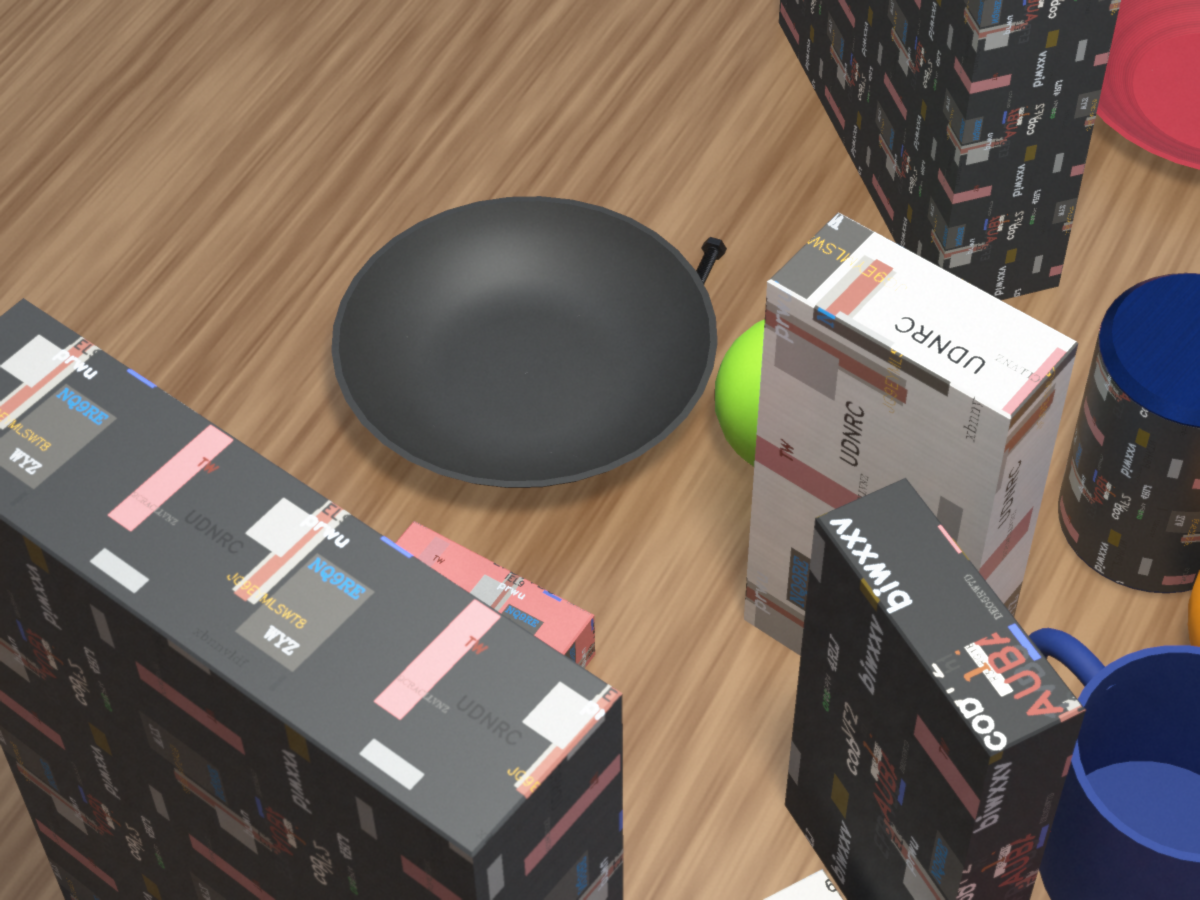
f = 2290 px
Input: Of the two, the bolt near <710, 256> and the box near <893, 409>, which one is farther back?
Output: The bolt sits farther back.
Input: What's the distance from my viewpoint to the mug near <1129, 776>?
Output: 83.5 centimetres from the camera.
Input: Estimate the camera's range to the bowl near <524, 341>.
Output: The depth is 96.8 centimetres.
